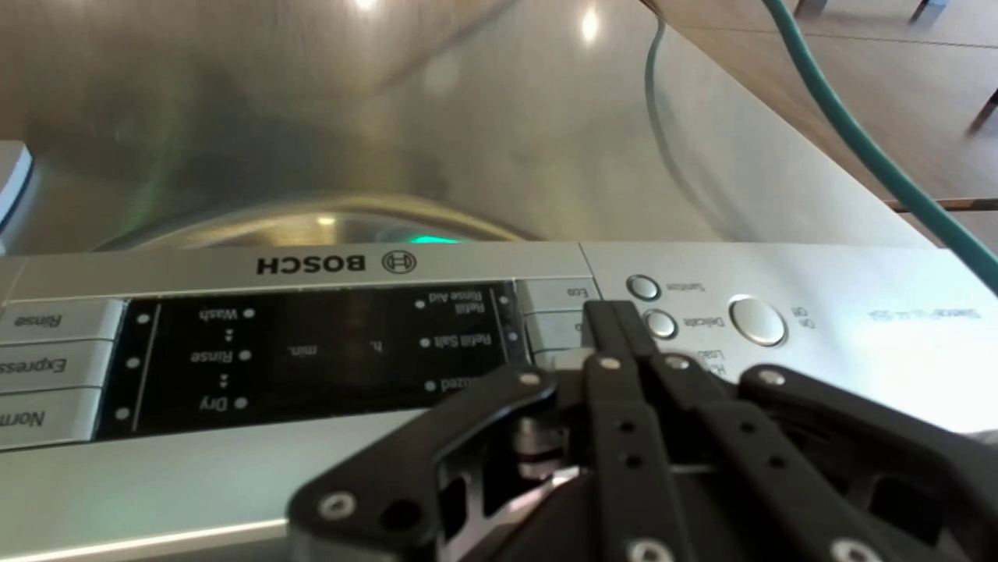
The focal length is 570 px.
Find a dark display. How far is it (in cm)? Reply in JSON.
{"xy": [309, 353], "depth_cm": 16.9}
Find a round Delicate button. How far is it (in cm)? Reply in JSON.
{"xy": [660, 318], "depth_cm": 20.1}
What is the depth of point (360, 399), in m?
0.163
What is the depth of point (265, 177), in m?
0.255
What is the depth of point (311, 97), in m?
0.323
